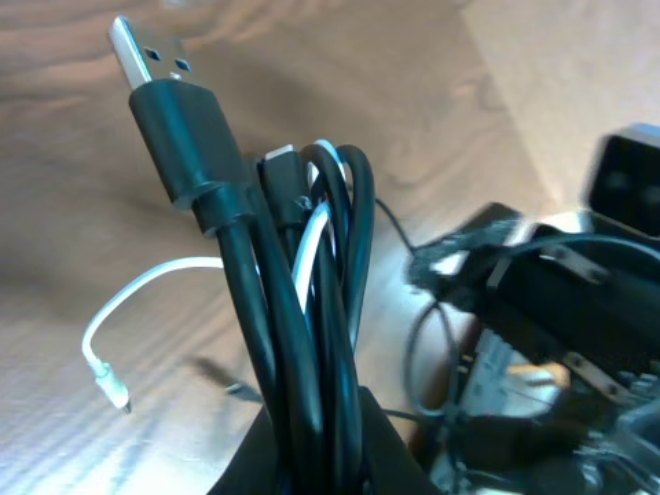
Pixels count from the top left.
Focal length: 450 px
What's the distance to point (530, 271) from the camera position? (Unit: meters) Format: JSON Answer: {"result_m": 0.239}
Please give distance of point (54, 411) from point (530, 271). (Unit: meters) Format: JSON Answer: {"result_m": 0.259}
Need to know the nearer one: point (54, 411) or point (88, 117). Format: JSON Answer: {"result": "point (54, 411)"}
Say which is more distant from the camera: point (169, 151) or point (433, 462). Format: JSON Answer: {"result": "point (433, 462)"}
